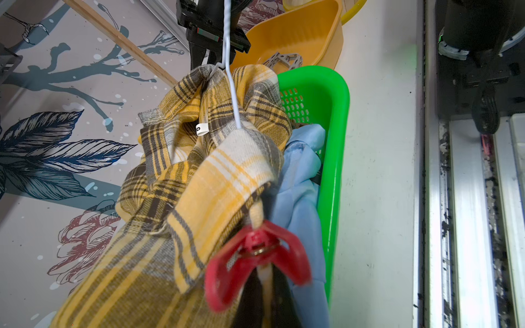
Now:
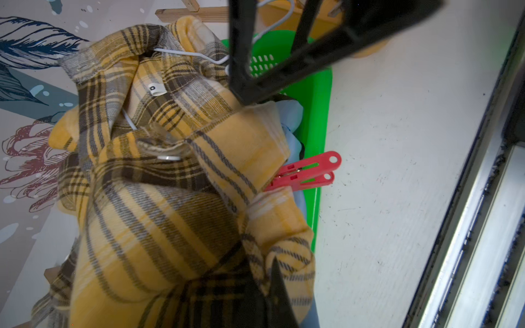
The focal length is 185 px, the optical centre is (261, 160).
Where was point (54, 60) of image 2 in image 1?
[103, 162]
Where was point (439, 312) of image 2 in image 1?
[448, 309]
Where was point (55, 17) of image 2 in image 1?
[108, 134]
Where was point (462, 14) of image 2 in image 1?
[375, 50]
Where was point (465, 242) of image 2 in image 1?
[446, 221]
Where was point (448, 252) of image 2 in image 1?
[430, 234]
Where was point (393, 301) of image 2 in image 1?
[396, 307]
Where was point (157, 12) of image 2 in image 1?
hidden
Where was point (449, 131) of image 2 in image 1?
[394, 128]
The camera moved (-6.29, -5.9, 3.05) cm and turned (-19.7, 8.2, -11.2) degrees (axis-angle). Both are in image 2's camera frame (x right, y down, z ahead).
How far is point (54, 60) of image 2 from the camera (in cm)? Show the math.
Match in image 1: (103, 162)
Lens distortion: small, but non-square pixels can throw off triangulation
Depth ≈ 42.8 cm
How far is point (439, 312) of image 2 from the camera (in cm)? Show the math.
Match in image 1: (448, 309)
Lens distortion: small, but non-square pixels can throw off triangulation
Depth ≈ 18.1 cm
